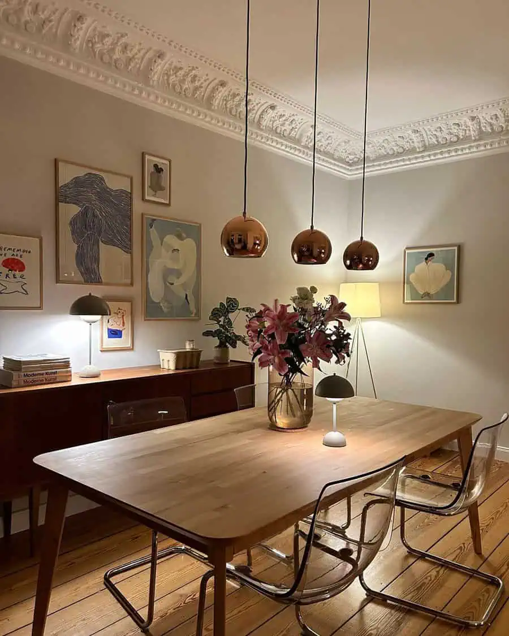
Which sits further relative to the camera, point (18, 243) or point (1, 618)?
point (18, 243)

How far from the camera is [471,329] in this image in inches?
185

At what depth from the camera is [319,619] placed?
2279 mm

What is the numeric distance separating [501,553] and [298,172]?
11.5 feet

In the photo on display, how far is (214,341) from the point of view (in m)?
4.23

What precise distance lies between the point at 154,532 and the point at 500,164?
13.5 ft

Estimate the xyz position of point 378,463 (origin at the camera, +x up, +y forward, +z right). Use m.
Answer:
(-0.54, 1.95, 0.46)

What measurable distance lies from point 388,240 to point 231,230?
131 inches

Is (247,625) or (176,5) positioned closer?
(247,625)

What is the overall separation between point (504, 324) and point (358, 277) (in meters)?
1.55

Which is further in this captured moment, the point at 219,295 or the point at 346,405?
the point at 219,295

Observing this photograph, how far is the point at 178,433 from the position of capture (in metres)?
2.32

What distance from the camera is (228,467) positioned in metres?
1.87

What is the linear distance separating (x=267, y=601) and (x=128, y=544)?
3.09 feet

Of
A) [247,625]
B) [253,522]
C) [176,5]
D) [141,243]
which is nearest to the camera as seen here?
[253,522]

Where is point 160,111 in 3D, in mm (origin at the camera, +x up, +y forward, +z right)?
(1465, 3740, -663)

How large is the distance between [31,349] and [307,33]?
99.0 inches

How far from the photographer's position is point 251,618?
89.7 inches

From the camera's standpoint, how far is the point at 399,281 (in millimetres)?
5188

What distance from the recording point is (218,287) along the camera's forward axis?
4.24 m

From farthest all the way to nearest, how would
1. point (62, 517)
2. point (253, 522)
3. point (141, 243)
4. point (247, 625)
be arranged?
point (141, 243), point (247, 625), point (62, 517), point (253, 522)

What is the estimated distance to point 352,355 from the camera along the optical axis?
5.57 meters

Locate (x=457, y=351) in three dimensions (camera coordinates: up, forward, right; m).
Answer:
(-0.31, 4.79, 1.84)
